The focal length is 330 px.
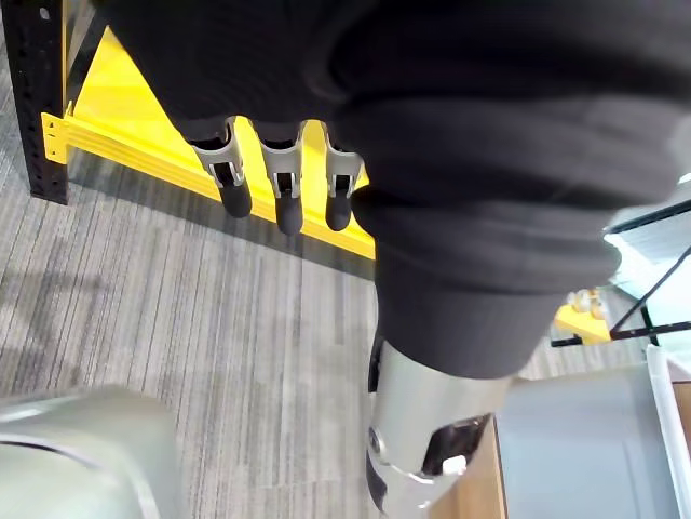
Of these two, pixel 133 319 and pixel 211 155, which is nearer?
pixel 211 155

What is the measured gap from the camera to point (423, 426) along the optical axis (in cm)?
6.8

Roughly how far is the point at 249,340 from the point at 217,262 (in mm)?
166

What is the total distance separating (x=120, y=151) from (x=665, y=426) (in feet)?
3.03

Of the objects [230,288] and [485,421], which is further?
[230,288]

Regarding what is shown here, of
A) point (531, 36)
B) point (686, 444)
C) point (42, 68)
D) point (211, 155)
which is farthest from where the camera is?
point (686, 444)

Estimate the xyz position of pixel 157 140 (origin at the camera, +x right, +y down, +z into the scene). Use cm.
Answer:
(-24.2, -16.8, 42.1)

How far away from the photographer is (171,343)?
0.56m

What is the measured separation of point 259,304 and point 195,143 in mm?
577

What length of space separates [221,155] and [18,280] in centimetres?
52.8

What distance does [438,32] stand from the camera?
41mm

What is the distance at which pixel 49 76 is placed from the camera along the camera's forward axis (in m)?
0.35

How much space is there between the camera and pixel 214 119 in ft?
0.28

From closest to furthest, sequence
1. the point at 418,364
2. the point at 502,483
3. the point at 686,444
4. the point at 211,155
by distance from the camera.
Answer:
the point at 418,364
the point at 211,155
the point at 686,444
the point at 502,483

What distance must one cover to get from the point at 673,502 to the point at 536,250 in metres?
0.76

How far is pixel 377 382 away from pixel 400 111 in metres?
0.06

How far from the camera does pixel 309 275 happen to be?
76.7cm

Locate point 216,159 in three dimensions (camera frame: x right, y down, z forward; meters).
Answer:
(-0.053, -0.045, 0.132)

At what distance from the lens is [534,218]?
4.7 centimetres

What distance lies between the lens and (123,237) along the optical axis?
55.8cm

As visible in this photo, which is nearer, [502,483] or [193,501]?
[193,501]

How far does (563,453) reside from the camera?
65.6 centimetres

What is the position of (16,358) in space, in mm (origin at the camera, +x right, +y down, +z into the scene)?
(-440, 116, 439)
